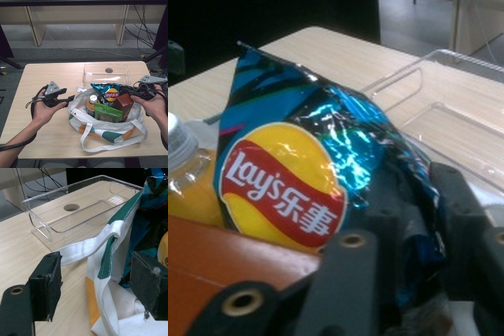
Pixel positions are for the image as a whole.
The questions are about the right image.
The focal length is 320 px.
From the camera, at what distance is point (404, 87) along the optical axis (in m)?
0.48

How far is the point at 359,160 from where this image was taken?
99 mm

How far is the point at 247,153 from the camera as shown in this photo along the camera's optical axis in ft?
0.40

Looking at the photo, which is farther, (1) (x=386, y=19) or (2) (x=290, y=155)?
(1) (x=386, y=19)

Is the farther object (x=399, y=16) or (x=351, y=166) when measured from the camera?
(x=399, y=16)

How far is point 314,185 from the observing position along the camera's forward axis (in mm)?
103

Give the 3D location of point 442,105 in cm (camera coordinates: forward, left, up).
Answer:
(43.3, -15.0, 8.9)

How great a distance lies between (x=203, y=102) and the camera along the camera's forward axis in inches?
20.71

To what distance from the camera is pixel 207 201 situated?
18.1cm

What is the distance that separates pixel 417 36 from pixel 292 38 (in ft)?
5.27

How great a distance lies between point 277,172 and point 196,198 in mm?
88

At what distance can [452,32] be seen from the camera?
1.60 meters

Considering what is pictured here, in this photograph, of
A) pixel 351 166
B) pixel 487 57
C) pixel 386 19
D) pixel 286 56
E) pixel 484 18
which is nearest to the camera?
pixel 351 166

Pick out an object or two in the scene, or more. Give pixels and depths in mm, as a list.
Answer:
- chip bag [296,175]: 107 mm

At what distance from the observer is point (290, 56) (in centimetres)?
61.2

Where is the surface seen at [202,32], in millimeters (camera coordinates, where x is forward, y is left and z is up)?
(1267, 491, 505)

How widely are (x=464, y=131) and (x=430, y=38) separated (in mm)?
1847

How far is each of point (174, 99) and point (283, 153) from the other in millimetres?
504
